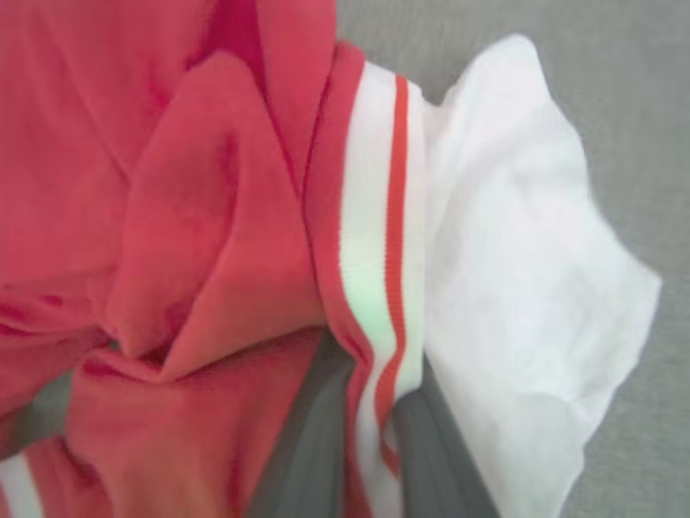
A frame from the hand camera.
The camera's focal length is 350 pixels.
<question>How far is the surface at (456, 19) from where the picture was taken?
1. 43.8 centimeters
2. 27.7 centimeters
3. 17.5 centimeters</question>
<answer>3</answer>
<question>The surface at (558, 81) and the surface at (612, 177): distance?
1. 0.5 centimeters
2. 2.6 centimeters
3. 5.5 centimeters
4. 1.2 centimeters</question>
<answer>3</answer>
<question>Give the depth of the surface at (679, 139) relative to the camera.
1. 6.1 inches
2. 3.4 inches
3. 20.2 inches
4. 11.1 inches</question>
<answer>1</answer>
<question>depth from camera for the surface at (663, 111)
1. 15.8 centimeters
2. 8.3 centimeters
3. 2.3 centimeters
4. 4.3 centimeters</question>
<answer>1</answer>
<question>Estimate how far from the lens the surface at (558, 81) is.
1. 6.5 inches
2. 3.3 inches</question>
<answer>1</answer>
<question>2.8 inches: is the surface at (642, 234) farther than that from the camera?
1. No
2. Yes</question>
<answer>2</answer>
